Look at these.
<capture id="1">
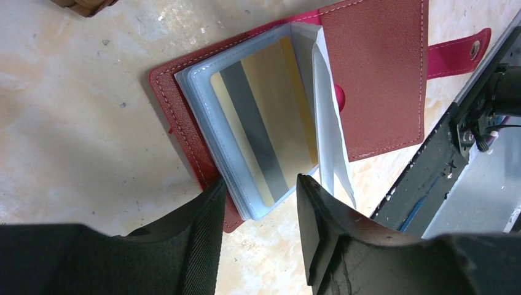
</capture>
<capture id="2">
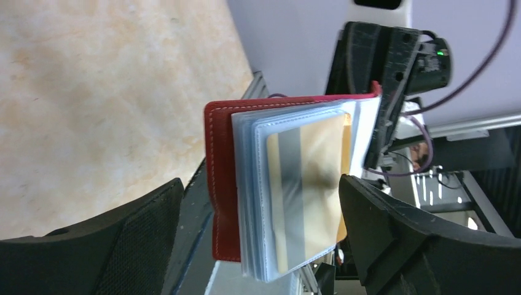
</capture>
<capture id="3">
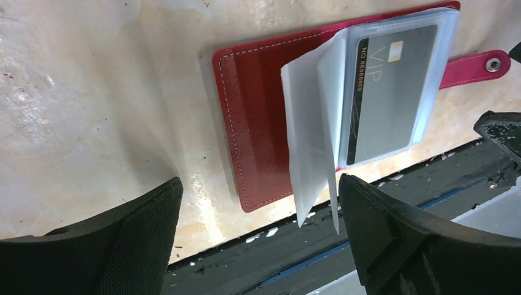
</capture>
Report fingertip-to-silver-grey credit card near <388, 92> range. 0.097 metres
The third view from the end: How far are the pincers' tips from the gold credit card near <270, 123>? 0.033 metres
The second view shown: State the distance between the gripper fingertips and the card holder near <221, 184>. 0.033 metres
